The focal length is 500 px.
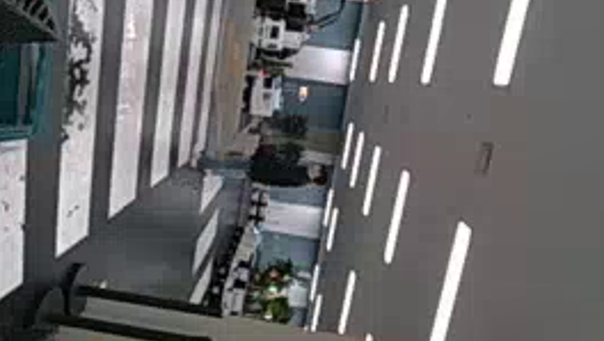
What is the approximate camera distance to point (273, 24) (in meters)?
9.041

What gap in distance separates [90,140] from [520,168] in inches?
111.22

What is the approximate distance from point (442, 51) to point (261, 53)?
4.796m

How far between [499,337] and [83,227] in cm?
278.2

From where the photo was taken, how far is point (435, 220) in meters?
5.228

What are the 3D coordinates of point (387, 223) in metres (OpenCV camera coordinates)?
(1.191, 0.756, 7.245)

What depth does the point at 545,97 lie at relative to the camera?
3.411 meters

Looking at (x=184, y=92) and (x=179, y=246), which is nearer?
(x=184, y=92)

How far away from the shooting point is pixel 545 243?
3.087m

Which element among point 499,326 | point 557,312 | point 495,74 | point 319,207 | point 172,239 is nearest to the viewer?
point 557,312

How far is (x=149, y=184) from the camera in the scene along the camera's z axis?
4.085 meters

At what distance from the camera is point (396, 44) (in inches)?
350.35

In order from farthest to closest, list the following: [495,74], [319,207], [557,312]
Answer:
[319,207] > [495,74] > [557,312]

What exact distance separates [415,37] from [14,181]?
21.626 ft

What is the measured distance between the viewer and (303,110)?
14.887 meters

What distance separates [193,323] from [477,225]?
2396 millimetres

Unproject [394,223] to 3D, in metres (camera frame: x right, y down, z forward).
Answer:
(1.203, 0.706, 6.775)

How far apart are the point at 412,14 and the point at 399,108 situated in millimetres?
1458

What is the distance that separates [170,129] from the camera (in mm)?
4505

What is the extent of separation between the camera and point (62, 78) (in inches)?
89.75

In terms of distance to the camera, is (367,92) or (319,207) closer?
(367,92)

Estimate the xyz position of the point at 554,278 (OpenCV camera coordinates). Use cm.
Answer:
(140.1, 60.7, 293.5)

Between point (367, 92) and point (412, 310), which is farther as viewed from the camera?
point (367, 92)
